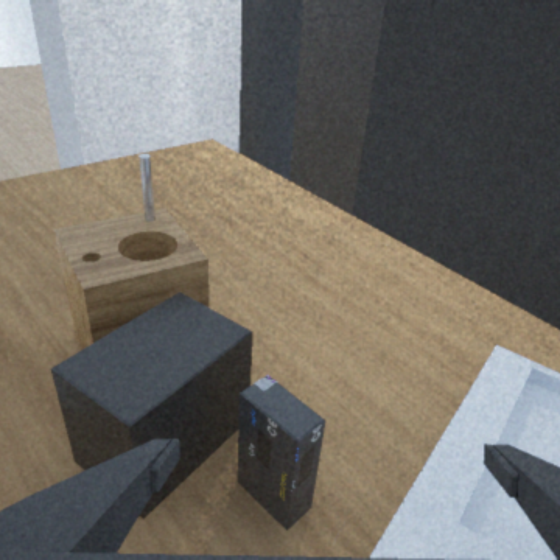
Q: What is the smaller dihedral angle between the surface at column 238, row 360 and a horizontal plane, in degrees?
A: 90
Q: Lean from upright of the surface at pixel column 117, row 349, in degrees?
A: 90
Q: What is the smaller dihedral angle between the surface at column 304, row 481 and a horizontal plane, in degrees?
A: 90
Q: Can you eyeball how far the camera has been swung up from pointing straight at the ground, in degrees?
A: 55
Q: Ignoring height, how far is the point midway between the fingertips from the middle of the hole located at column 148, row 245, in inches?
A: 6.8
